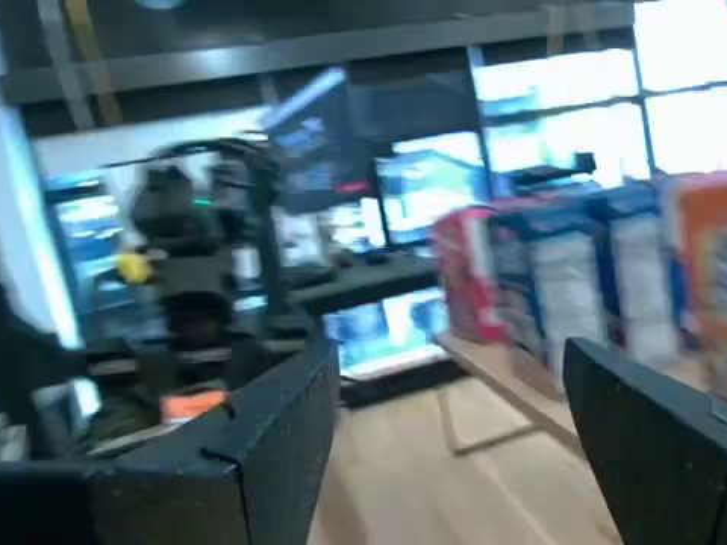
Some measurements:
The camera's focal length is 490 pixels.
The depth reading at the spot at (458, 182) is 3.7 meters.
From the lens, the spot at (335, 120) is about 1.2 meters away.
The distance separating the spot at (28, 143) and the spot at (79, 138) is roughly 0.3 meters.
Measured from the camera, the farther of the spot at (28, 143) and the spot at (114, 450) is the spot at (28, 143).
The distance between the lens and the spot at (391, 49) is 3.5 meters.
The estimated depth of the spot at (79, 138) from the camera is 3.4 meters.
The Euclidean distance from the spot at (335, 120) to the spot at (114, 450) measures 0.8 meters.
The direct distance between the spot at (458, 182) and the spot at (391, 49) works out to 1.1 meters.
